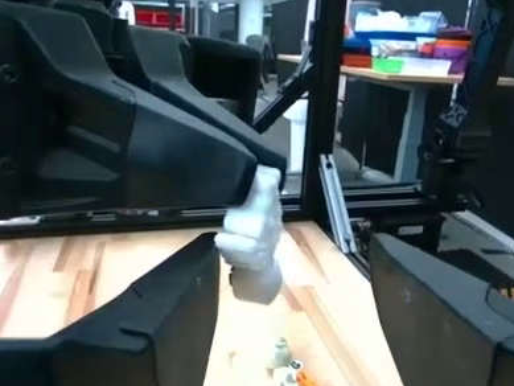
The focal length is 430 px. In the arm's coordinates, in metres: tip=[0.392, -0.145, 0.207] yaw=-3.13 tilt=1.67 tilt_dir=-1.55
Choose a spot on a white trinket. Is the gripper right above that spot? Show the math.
White trinket: at (254, 246)
Spot straight below the gripper: below the image
Offset right in the image ≈ -0.011 m
Offset up in the image ≈ -0.011 m (as if seen from straight overhead; perspective puts the point's pixel above the landing spot)
Image right, in the arm's axes = (cos(yaw), sin(yaw)) = (cos(-3.13), sin(-3.13)) = (-1.000, -0.012)
Image up, in the arm's axes = (-sin(yaw), cos(yaw)) = (0.012, -1.000)
Move = offset right × image right + offset up × image up = -0.011 × (-1.000, -0.012) + (-0.011) × (0.012, -1.000) = (0.011, 0.011) m
Target = tip + move = (0.392, -0.145) + (0.011, 0.011) = (0.403, -0.134) m
Distance to move = √(0.011² + 0.011²) = 0.016 m
Lined up (within 0.02 m)? 0.016 < 0.02, so yes
